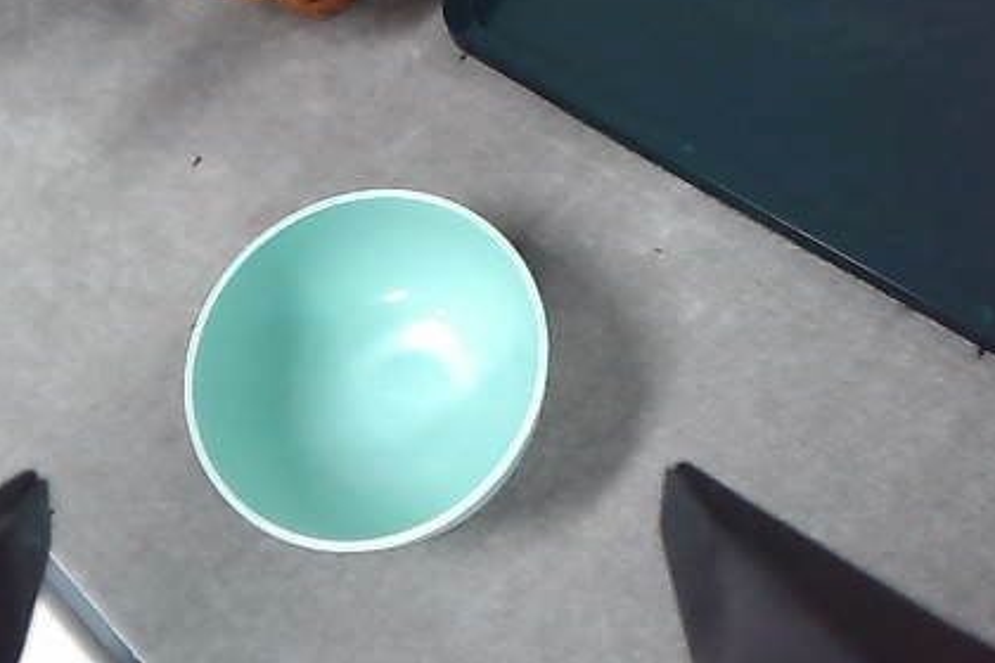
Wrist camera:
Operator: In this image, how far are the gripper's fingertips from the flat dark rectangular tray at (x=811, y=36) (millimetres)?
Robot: Estimated at 335 mm.
